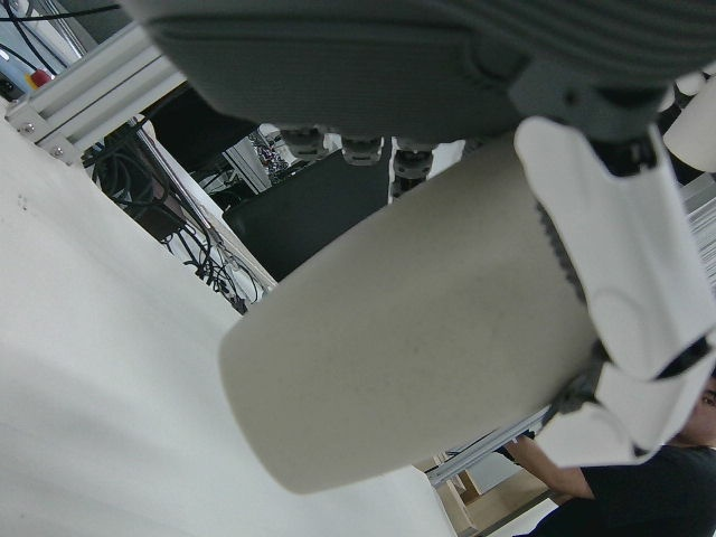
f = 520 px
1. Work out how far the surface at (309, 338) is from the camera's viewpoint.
approximately 0.126 meters
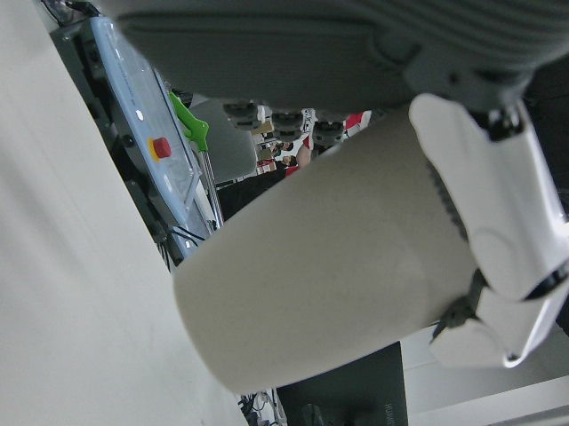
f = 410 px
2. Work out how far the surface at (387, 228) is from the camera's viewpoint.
approximately 0.114 meters
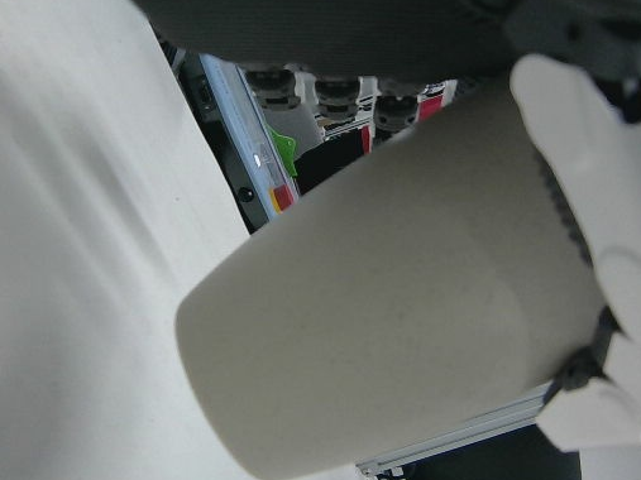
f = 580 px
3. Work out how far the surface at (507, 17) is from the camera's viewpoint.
approximately 0.073 meters
